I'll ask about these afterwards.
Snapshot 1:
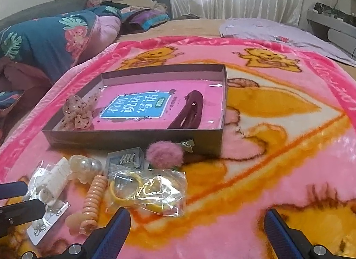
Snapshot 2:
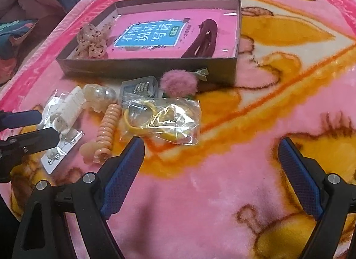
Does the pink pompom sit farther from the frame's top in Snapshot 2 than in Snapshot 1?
no

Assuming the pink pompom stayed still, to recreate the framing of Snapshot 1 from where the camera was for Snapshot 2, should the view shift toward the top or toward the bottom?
toward the top

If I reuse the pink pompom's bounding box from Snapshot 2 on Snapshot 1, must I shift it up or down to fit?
down

